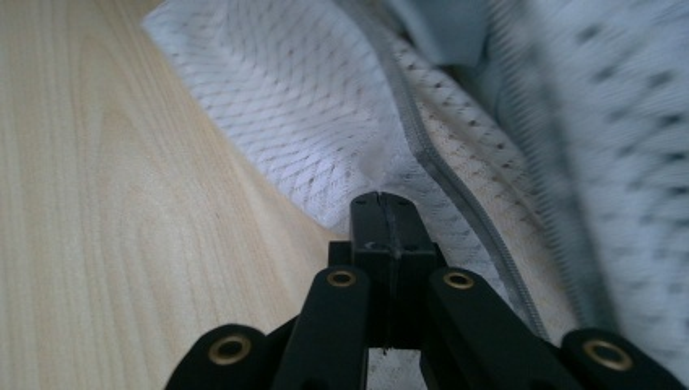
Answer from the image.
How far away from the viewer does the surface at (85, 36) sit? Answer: 15.6 centimeters.
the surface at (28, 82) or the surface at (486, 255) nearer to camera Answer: The surface at (486, 255).
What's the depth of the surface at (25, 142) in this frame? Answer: 13.7 centimeters.
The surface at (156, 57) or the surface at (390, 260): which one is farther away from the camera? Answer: The surface at (156, 57).
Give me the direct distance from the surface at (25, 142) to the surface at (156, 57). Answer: 6.0 centimeters.
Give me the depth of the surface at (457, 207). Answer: 10.3 centimeters.
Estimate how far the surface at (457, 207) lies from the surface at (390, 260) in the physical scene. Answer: 3.8 centimeters.
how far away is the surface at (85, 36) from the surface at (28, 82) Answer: 3.0 centimeters.
